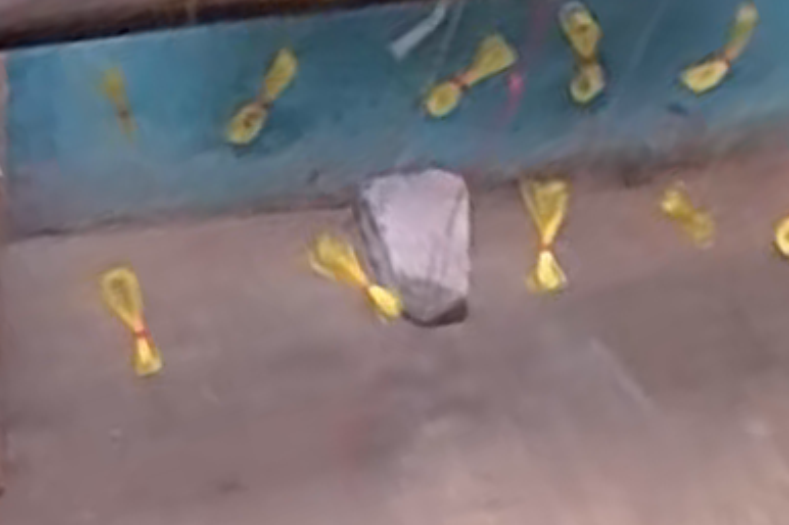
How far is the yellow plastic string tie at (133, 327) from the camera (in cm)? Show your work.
Opposite edges: (113, 267), (146, 378)
True size ≈ 9.1 cm
Size in the image = √((146 - 113)² + (378 - 267)²) = 116 px
Focal length ≈ 1550 px
Depth = focal length × true size / size in the image = 1550 × 9.1 / 116 = 121.6 cm
